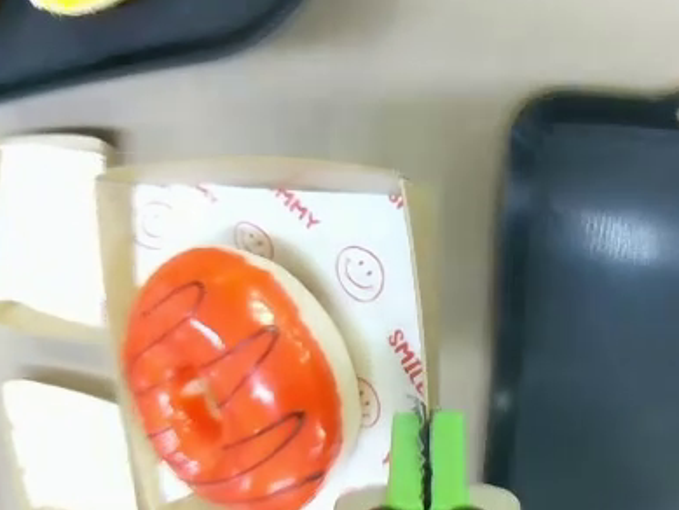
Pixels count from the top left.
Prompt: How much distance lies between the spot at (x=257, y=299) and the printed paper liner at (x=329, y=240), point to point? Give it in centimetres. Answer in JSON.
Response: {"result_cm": 2.6}

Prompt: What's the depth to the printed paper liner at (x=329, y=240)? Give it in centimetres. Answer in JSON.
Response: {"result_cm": 17.1}

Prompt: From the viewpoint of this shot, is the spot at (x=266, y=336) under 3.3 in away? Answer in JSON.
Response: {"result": false}

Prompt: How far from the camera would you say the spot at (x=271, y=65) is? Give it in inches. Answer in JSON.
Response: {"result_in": 15.6}

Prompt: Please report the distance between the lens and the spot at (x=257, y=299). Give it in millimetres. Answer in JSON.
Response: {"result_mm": 173}

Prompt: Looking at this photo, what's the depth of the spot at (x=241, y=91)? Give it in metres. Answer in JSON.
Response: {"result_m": 0.404}

